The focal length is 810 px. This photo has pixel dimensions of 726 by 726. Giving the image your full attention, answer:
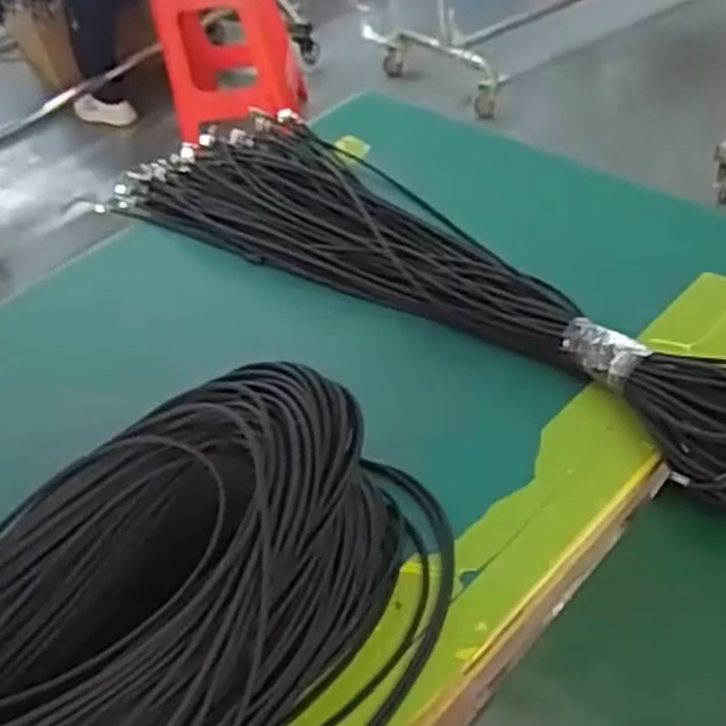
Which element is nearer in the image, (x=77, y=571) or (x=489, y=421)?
(x=77, y=571)

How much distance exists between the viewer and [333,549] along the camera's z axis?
18.69 inches

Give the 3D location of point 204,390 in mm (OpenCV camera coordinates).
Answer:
(-98, 22, 548)

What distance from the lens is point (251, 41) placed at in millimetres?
2707

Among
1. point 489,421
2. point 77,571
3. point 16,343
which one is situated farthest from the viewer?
point 16,343

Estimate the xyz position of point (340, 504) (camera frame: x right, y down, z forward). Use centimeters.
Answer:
(-1.1, 8.5, 48.3)

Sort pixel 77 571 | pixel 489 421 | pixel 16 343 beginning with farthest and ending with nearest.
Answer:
pixel 16 343 → pixel 489 421 → pixel 77 571

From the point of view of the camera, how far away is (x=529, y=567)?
51.6cm

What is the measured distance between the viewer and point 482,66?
2674 mm

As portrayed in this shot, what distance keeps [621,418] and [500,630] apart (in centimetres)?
20.5

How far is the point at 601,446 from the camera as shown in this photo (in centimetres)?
58.3

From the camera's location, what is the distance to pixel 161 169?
966 millimetres

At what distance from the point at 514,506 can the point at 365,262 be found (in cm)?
30.7

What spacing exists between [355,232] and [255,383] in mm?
317

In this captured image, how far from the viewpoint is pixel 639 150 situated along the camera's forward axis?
8.876 feet

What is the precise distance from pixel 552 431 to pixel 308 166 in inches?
17.51

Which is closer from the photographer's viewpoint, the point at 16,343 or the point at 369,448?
the point at 369,448

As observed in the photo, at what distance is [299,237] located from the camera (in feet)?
2.72

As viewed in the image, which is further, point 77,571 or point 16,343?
point 16,343

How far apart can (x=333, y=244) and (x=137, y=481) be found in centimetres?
35.6

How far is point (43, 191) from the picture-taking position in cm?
264.9

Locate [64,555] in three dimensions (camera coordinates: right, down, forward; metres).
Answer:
(-0.175, 0.119, 0.508)

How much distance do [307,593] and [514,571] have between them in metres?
0.14
